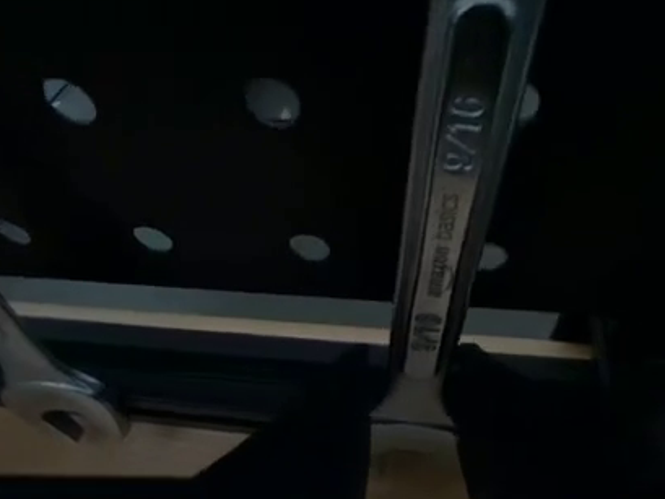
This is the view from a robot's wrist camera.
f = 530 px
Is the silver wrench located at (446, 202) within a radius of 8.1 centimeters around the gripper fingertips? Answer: Yes.
